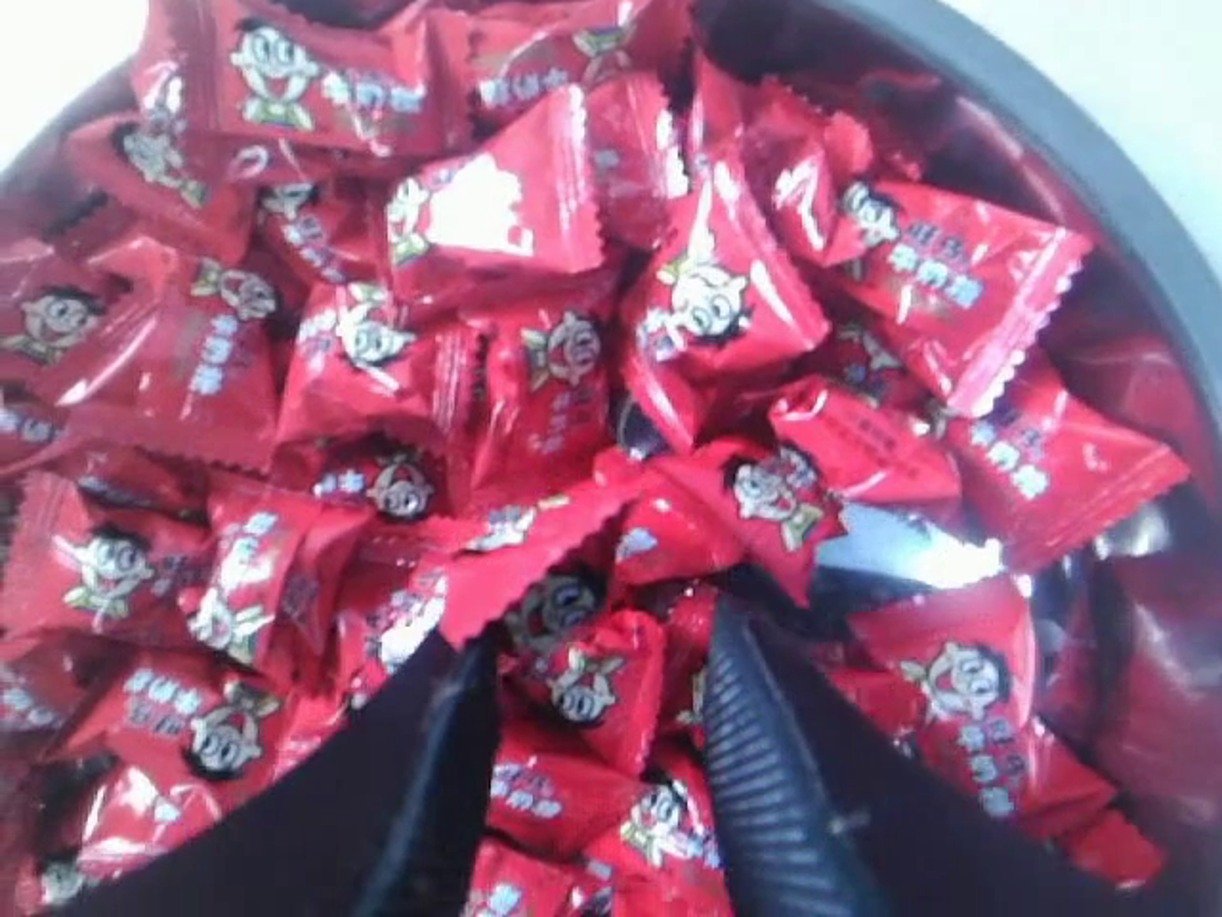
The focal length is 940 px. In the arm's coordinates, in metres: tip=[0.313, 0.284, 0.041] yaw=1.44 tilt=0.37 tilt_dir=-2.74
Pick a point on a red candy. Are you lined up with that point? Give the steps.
Red candy: at (1054, 472)
Where the gripper would land: (648, 595)
Gap right in the picture ≈ 0.062 m
Gap up in the picture ≈ 0.024 m
Picture right, in the arm's axes = (cos(yaw), sin(yaw)) = (cos(1.44), sin(1.44)) = (0.130, 0.991)
Picture up, in the arm's axes = (-sin(yaw), cos(yaw)) = (-0.991, 0.130)
Move = gap right × picture right + gap up × picture up = 0.062 × (0.130, 0.991) + 0.024 × (-0.991, 0.130) = (-0.016, 0.065) m
Goal = tip + move = (0.313, 0.284) + (-0.016, 0.065) = (0.297, 0.349) m
Length of the move = √((-0.016)² + 0.065²) = 0.067 m
Lined up (within 0.02 m)? 0.067 ≥ 0.02, so no
